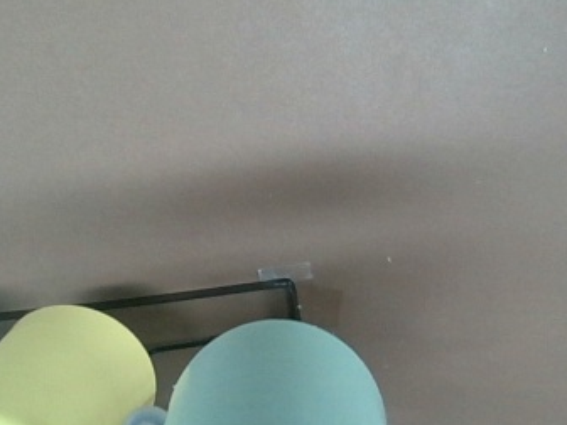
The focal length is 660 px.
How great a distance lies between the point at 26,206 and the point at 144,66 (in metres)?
0.106

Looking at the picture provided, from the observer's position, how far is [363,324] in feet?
1.217

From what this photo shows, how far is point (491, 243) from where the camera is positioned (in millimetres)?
354

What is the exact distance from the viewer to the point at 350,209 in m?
0.360

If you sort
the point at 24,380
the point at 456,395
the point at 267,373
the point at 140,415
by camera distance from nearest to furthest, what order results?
the point at 267,373 < the point at 24,380 < the point at 140,415 < the point at 456,395

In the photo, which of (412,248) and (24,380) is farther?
(412,248)

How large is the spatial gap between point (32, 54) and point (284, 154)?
145 millimetres

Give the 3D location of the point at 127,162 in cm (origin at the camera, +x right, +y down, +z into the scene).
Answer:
(-8.6, -2.7, 36.9)

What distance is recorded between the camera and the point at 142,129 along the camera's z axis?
0.365 metres

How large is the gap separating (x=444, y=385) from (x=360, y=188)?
0.127 meters

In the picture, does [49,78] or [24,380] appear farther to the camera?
[49,78]

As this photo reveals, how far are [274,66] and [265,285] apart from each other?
119mm

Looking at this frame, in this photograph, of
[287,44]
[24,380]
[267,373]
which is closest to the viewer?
[267,373]

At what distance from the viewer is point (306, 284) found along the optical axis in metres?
0.370

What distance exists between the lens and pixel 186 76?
1.171 ft

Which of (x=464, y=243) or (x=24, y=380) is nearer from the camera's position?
(x=24, y=380)

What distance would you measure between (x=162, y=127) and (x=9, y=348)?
0.146 m

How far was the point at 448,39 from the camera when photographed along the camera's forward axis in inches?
13.31

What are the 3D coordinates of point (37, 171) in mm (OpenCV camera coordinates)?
(-137, -22, 376)

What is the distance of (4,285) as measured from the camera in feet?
1.283

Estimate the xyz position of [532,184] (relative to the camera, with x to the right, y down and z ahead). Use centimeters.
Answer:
(13.4, -1.5, 34.6)

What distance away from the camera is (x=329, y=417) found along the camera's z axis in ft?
0.551

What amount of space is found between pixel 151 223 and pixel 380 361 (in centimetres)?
15.4
